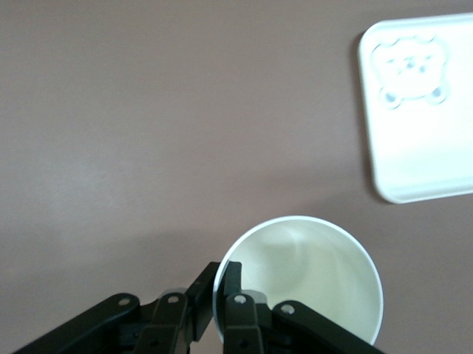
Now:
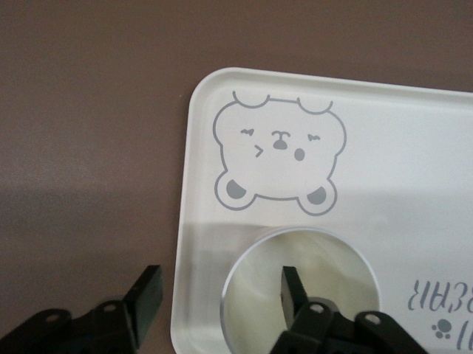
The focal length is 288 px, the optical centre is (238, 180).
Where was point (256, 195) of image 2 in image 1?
[403, 98]
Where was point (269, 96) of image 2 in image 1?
[398, 36]
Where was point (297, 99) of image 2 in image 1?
[415, 35]
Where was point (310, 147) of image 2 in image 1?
[426, 64]
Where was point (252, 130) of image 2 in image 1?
[392, 59]
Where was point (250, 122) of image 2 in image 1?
[390, 55]
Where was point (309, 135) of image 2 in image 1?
[425, 56]
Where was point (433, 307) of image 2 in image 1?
out of view
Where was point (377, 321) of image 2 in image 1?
on the gripper
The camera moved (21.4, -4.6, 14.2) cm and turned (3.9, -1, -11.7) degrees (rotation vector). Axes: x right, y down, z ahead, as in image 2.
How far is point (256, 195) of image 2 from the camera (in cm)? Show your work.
Match in image 1: (403, 98)
Lens distortion: small
Without the rotation = (403, 98) rotated by (-3.9, 1, 11.7) degrees = (419, 153)
Shift in x = 419 − 256 = 163 px
Pixels from centre = 419 − 238 = 181 px
Depth = (focal length × move right − pixels from centre × move ahead) / shift = (288 × 21.4 − 181 × 14.2) / 163 = (6163.2 − 2570.2) / 163 = 3593 / 163 = 22.0 cm
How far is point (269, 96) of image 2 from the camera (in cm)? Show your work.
Match in image 1: (398, 36)
Lens distortion: small
Without the rotation = (398, 36) rotated by (-3.9, 1, 11.7) degrees = (424, 93)
Shift in x = 424 − 269 = 155 px
Pixels from centre = 424 − 238 = 186 px
Depth = (focal length × move right − pixels from centre × move ahead) / shift = (288 × 21.4 − 186 × 14.2) / 155 = (6163.2 − 2641.2) / 155 = 3522 / 155 = 22.7 cm
